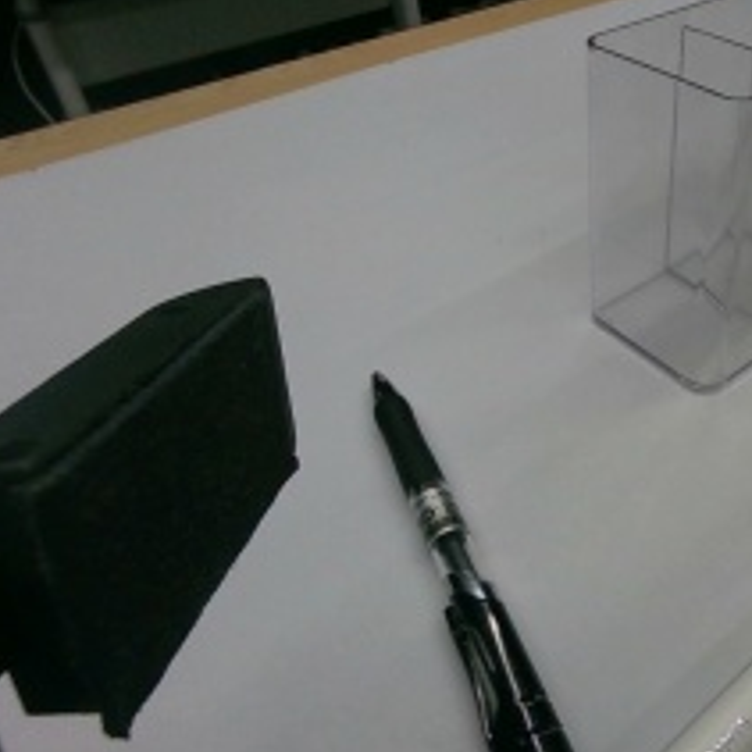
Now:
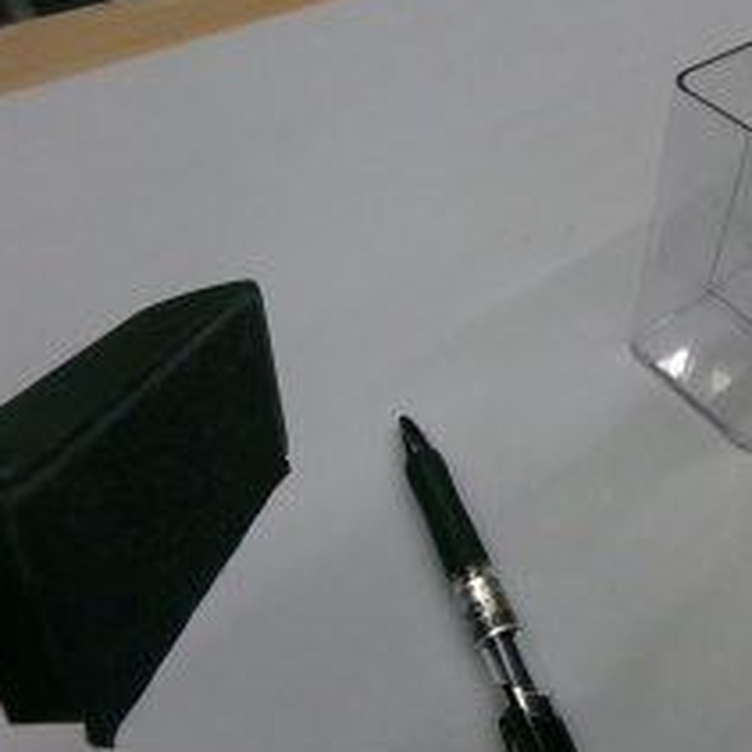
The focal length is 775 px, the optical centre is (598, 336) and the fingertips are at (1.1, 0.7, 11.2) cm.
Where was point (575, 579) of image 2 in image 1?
[529, 499]
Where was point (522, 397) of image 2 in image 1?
[489, 360]
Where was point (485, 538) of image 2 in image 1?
[443, 464]
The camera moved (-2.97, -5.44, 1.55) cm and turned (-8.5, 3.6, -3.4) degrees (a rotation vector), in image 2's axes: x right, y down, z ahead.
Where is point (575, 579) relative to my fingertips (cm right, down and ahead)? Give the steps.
Match in image 1: (529, 499)
Lens distortion: small
With the camera's turn undone = (529, 499) rotated by (8.5, -3.6, 3.4) degrees = (475, 377)
Parallax in y = 377 - 579 = -202 px
Pixels from centre = 377 - 336 = 41 px
Depth = (focal length * move down - pixels from centre * move ahead) / parallax = (775 * (-5.44) - 41 * 1.55) / (-202) = (-4216 - 63.55) / (-202) = -4279.55 / (-202) = 21.2 cm
Right of the camera = (x - centre x) * depth / focal length = (575 - 598) * 21.2 / 775 = -0.6 cm
Down from the camera = (y - centre y) * depth / focal length = (579 - 336) * 21.2 / 775 = 6.6 cm
Offset = (right, down, depth) - fingertips = (-0.6, 6.6, 21.2) - (1.1, 0.7, 11.2) = (-1.7, 5.9, 10.0) cm
Would the fingertips close on that exact spot? no
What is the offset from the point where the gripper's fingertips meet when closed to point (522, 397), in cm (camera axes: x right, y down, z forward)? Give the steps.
Match in image 1: (489, 360)
Lens distortion: small
With the camera's turn undone = (489, 360) rotated by (8.5, -3.6, 3.4) degrees = (440, 236)
Parallax in y = 236 - 397 = -161 px
Pixels from centre = 236 - 336 = -100 px
Depth = (focal length * move down - pixels from centre * move ahead) / parallax = (775 * (-5.44) - (-100) * 1.55) / (-161) = (-4216 - (-155)) / (-161) = -4061 / (-161) = 25.2 cm
Right of the camera = (x - centre x) * depth / focal length = (522 - 598) * 25.2 / 775 = -2.5 cm
Down from the camera = (y - centre y) * depth / focal length = (397 - 336) * 25.2 / 775 = 2.0 cm
Offset = (right, down, depth) - fingertips = (-2.5, 2.0, 25.2) - (1.1, 0.7, 11.2) = (-3.6, 1.3, 14.0) cm
Would the fingertips close on that exact spot? no
